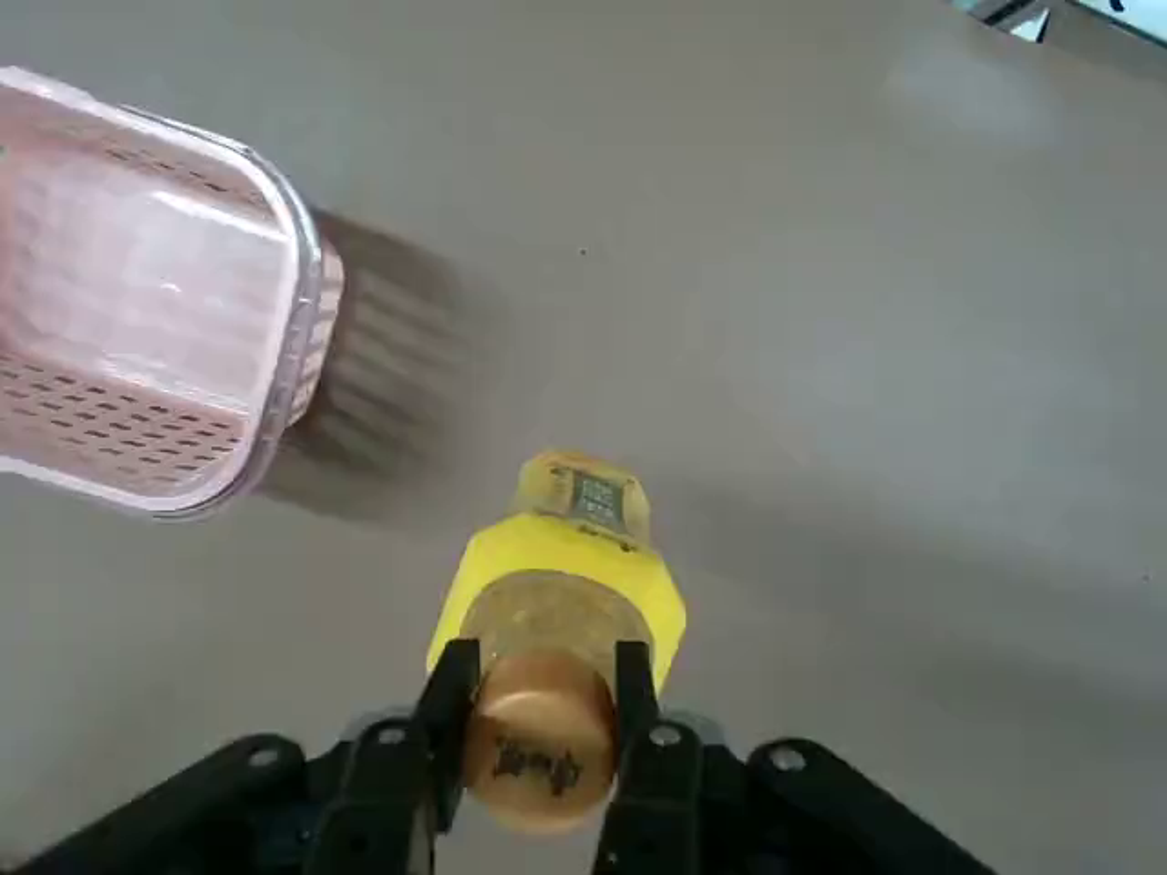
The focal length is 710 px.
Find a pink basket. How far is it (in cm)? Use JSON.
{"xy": [172, 281], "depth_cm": 51.0}
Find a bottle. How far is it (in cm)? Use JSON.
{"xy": [560, 582], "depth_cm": 17.0}
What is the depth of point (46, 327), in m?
0.510
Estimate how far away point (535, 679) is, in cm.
13.3
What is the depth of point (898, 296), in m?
0.558
